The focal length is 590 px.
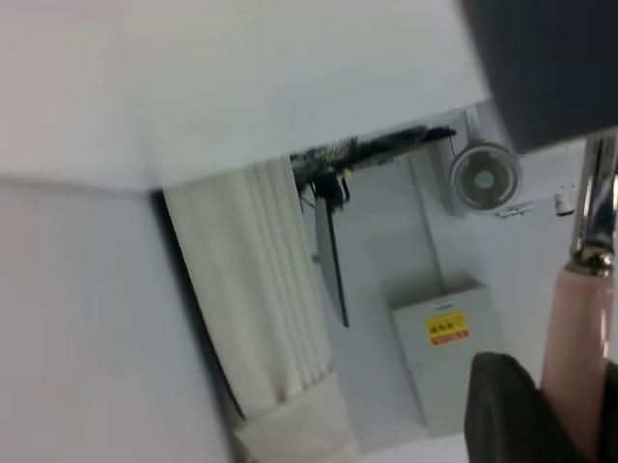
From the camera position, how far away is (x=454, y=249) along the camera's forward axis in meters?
3.173

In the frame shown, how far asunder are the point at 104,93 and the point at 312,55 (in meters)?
0.111

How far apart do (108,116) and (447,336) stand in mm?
3057

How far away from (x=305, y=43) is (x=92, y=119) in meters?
0.130

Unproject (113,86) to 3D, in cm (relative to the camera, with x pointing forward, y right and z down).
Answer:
(29.0, -9.3, -7.4)

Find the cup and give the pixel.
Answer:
[545,68]

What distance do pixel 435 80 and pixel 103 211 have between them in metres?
0.348

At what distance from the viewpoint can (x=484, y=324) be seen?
317.5 cm

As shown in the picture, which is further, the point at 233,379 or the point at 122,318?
the point at 233,379

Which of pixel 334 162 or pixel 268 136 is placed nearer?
pixel 268 136

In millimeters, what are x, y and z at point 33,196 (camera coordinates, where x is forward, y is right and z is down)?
(468, -214, -32)

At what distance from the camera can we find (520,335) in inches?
125.20

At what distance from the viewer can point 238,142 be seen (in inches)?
21.51

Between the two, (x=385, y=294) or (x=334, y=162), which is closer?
(x=334, y=162)

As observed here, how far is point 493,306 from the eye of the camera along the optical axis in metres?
3.174

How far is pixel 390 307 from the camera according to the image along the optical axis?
324.1 centimetres

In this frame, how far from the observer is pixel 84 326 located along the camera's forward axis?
50.1 cm

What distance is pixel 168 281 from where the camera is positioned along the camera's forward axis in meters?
0.752

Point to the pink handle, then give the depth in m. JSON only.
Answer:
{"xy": [573, 339], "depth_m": 0.114}
